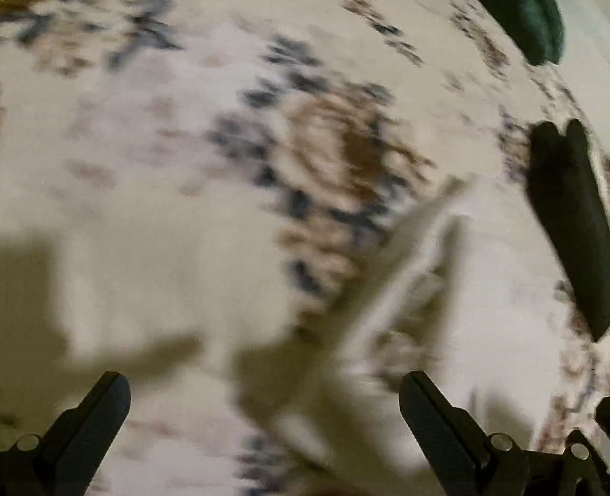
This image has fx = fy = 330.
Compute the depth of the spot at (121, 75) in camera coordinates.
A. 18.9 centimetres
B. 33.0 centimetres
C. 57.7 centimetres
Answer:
A
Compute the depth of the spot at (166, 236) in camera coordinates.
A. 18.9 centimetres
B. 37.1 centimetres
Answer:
A
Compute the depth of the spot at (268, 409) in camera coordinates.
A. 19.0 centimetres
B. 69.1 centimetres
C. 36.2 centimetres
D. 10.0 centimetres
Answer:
A
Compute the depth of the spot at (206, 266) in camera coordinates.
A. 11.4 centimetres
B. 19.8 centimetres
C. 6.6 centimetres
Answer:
B
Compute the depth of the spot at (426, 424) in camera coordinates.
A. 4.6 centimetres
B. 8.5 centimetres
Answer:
B
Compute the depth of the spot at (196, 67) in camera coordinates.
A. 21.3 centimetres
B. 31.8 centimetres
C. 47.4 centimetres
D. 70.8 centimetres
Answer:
A
